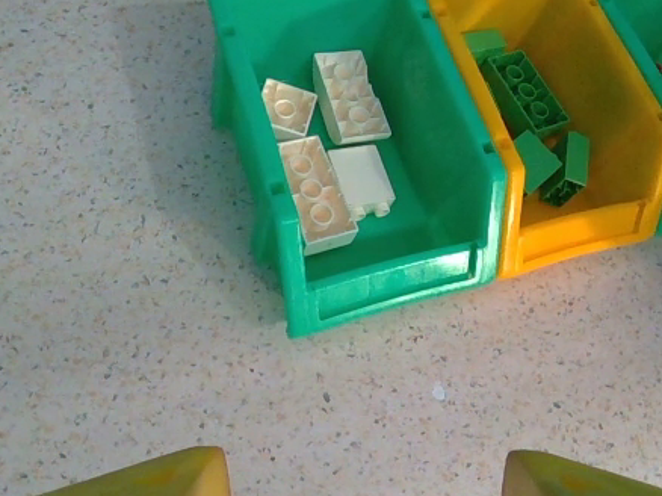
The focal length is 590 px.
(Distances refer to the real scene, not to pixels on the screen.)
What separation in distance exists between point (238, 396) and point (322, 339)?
0.178ft

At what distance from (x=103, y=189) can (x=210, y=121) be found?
0.250 ft

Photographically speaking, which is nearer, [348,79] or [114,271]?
[114,271]

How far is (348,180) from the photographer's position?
0.345 m

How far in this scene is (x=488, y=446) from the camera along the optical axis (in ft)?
1.029

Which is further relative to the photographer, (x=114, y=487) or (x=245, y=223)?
(x=245, y=223)

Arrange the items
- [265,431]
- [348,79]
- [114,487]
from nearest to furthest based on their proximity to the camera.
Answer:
[114,487]
[265,431]
[348,79]

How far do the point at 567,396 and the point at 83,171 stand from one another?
0.304 m

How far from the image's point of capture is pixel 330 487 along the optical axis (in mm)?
289

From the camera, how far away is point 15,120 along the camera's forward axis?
336 millimetres

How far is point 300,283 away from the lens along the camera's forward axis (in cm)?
27.4

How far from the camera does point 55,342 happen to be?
0.955ft

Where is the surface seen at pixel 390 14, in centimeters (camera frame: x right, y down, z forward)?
(3.6, -13.9, 35.2)

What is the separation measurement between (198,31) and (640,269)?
13.09 inches

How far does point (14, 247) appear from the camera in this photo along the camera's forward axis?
1.005 feet

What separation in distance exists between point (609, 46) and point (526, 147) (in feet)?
0.261

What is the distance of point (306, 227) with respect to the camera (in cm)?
31.9

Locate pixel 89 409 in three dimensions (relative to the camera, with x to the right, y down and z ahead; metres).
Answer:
(-0.115, 0.077, 0.282)

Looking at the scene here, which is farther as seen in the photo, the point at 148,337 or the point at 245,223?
the point at 245,223

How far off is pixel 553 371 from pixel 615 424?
0.047 meters

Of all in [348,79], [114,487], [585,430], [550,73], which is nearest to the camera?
[114,487]

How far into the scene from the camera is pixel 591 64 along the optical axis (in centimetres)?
37.1

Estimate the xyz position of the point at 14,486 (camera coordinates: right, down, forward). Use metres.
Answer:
(-0.141, 0.106, 0.262)
